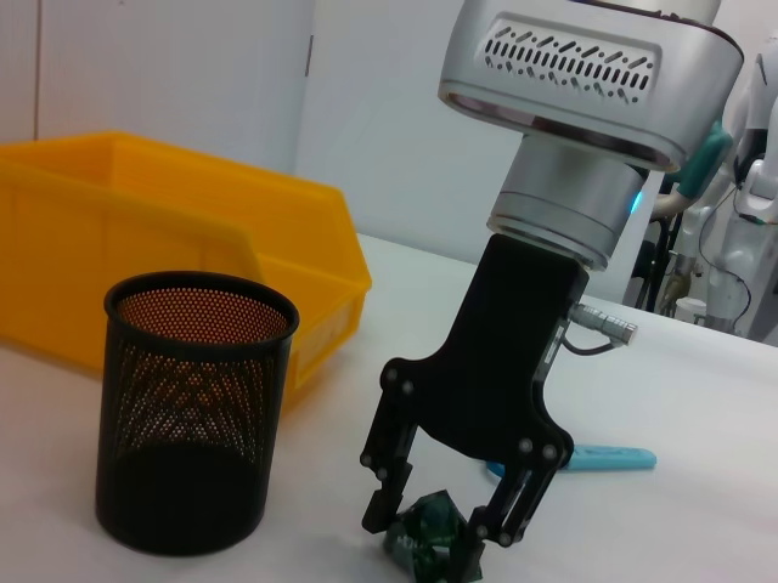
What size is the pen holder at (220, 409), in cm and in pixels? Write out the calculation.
Real size ≈ 12.8 cm
Edge pixels: (190, 554), (203, 274)
Apparent size = √((203 − 190)² + (554 − 274)²) = 280 px
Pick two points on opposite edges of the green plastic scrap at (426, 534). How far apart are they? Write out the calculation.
Real size ≈ 2.8 cm
Edge pixels: (406, 511), (449, 559)
Apparent size = √((449 − 406)² + (559 − 511)²) = 64 px
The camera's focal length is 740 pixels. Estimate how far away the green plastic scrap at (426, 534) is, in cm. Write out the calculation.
Depth = focal length × real size ÷ apparent size = 740 × 2.8 ÷ 64 = 32.4 cm
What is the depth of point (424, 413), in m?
0.307
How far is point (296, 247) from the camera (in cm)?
52.1
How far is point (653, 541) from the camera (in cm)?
39.9
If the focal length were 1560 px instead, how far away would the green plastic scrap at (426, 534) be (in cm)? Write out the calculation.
Depth = focal length × real size ÷ apparent size = 1560 × 2.8 ÷ 64 = 68.2 cm
